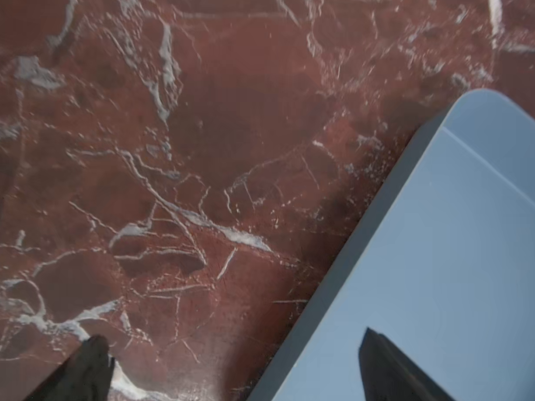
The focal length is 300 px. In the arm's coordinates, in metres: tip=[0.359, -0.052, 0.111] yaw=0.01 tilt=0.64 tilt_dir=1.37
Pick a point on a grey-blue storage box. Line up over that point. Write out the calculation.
Grey-blue storage box: pixel (494, 263)
Spot straight below the gripper: (214, 289)
Error right in the image ≈ 0.192 m
Error up in the image ≈ 0.013 m
Image right, in the arm's axes = (cos(yaw), sin(yaw)) = (cos(0.01), sin(0.01)) = (1.000, 0.010)
Image up, in the arm's axes = (-sin(yaw), cos(yaw)) = (-0.010, 1.000)
Move = error right · image right + error up · image up = 0.192 · (1.000, 0.010) + 0.013 · (-0.010, 1.000) = (0.192, 0.015) m
New position = tip + move = (0.359, -0.052) + (0.192, 0.015) = (0.551, -0.037) m
Distance to move = √(0.192² + 0.015²) = 0.193 m
Lined up already (within 0.02 m)? 0.193 ≥ 0.02, so no
